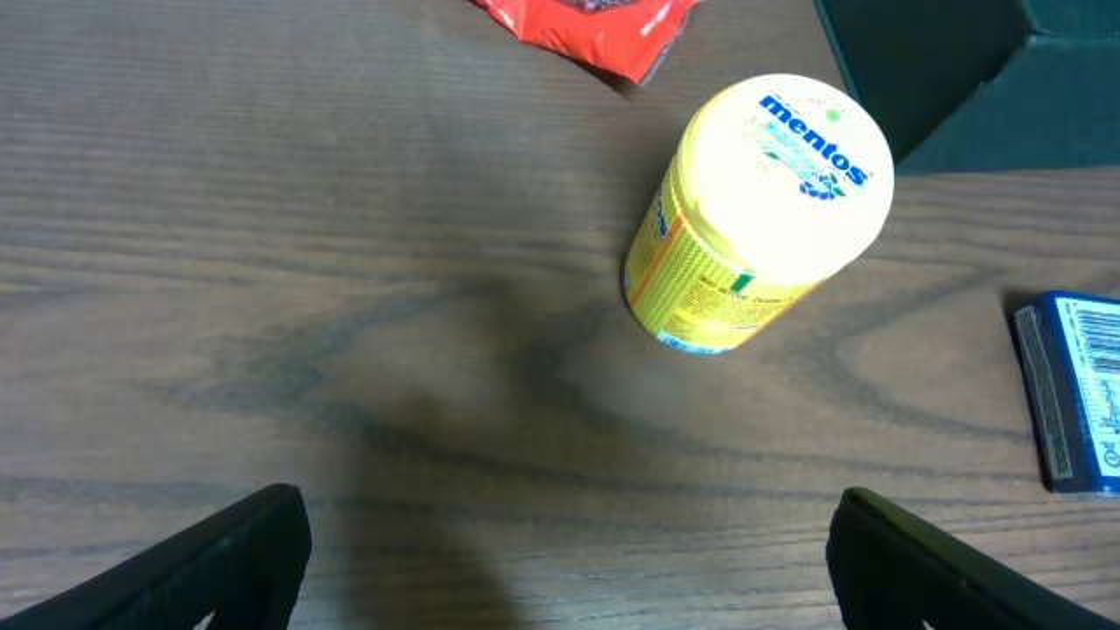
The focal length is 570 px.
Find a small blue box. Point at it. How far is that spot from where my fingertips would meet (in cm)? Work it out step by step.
Where the fingertips would meet: pixel (558, 516), depth ≈ 9.5 cm
Small blue box: pixel (1068, 326), depth ≈ 21.5 cm
Forward = object depth − fingertip depth = 21.5 − 9.5 = 12.0 cm
Right of the fingertips ≈ 19.3 cm
Down from the fingertips ≈ -3.0 cm
Distance = √(forward² + right² + down²) = √(12.0² + 19.3² + (-3.0)²) = 22.9 cm
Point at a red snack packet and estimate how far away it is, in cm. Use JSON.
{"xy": [616, 34], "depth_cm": 23.6}
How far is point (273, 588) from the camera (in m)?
0.09
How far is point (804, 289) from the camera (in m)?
0.16
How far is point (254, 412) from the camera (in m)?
0.19
